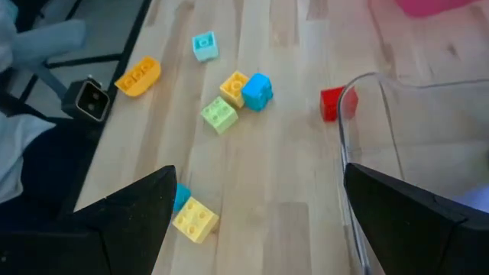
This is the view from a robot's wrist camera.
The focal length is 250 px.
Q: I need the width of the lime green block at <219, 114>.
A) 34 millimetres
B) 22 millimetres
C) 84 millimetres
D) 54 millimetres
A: A)
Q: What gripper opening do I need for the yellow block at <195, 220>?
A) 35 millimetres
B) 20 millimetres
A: A)
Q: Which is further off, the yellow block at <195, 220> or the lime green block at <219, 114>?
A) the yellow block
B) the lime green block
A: B)
